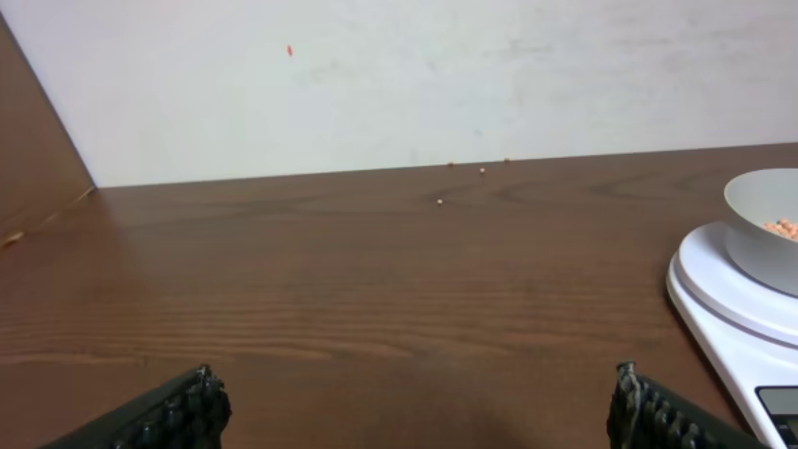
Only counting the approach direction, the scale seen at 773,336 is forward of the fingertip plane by 15 centimetres.
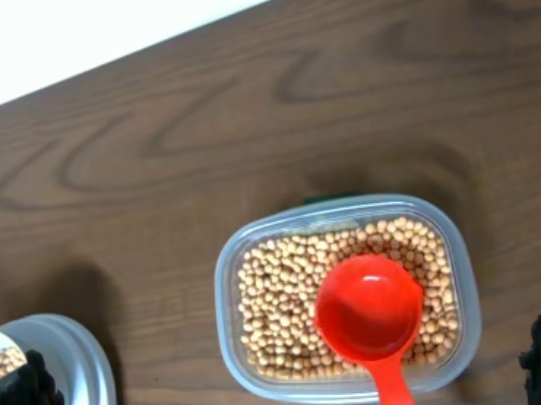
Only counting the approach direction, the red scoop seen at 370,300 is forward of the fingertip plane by 18 centimetres.
